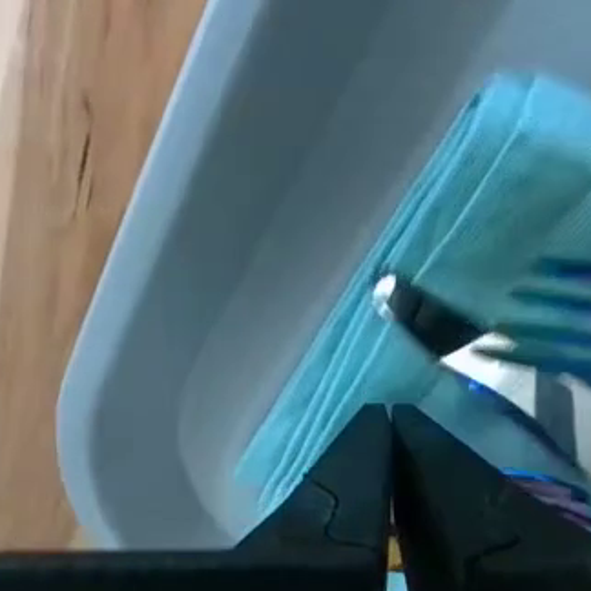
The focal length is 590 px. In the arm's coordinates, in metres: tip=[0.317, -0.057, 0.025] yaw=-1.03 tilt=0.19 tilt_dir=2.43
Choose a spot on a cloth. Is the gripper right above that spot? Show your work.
Cloth: pixel (484, 201)
Spot straight below the gripper: (407, 374)
Offset right in the image ≈ 0.013 m
Offset up in the image ≈ 0.043 m
Image right, in the arm's axes = (cos(yaw), sin(yaw)) = (cos(-1.03), sin(-1.03)) = (0.515, -0.857)
Image up, in the arm's axes = (-sin(yaw), cos(yaw)) = (0.857, 0.515)
Move = offset right × image right + offset up × image up = 0.013 × (0.515, -0.857) + 0.043 × (0.857, 0.515) = (0.044, 0.011) m
New position = tip + move = (0.317, -0.057) + (0.044, 0.011) = (0.361, -0.046) m
Length of the move = √(0.044² + 0.011²) = 0.045 m
Lined up (within 0.02 m)? 0.045 ≥ 0.02, so no
